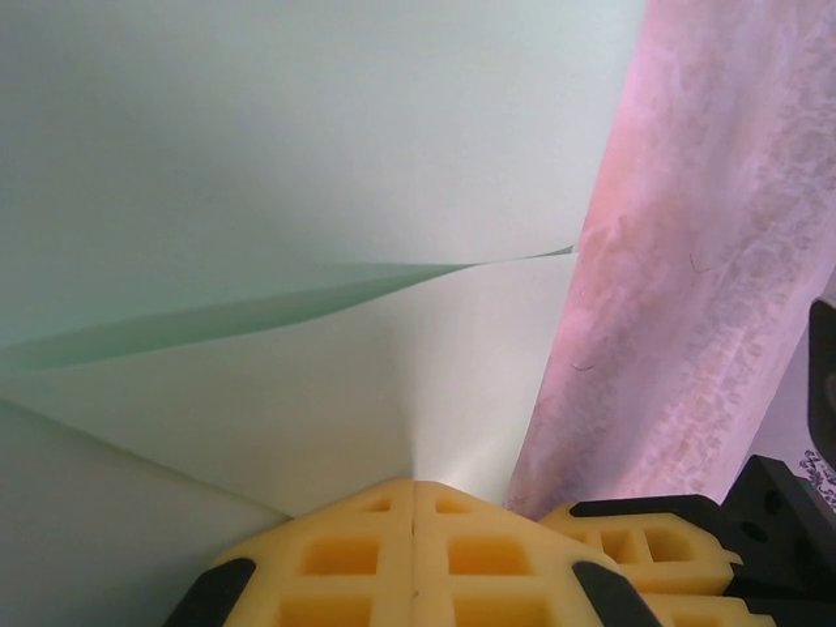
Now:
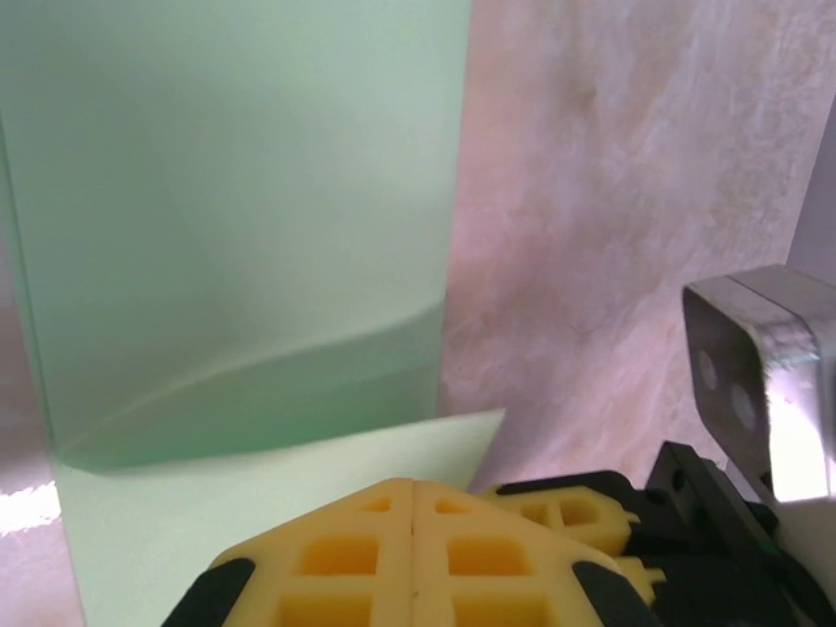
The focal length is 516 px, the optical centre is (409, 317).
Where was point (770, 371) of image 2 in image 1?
out of view
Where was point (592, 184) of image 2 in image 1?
[759, 63]
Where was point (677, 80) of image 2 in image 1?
out of view
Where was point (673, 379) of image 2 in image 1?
[744, 347]
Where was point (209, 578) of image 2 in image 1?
on the gripper
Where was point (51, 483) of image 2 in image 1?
out of view
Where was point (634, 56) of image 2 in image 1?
out of view
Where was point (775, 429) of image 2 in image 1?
out of view
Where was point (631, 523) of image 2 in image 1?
moved
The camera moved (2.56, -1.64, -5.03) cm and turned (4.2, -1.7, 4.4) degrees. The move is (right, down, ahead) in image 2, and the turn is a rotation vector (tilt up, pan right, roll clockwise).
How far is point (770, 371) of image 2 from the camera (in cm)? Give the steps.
Match in image 1: out of view, so can't triangulate
Estimated depth ≈ 8.7 cm
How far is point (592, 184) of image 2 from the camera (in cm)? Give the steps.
Match in image 1: (759, 63)
Lens distortion: small
Corrected for the turn = (759, 63) rotated by (-4.2, 1.7, -4.4) degrees = (750, 78)
Shift in x = 750 − 592 = 158 px
Pixels from centre = 750 − 409 = 341 px
Depth = (focal length × move right − pixels from centre × move ahead) ÷ shift = (516 × 2.56 − 341 × (-5.03)) ÷ 158 = (1320.96 − (-1715.23)) ÷ 158 = 3036.19 ÷ 158 = 19.2 cm
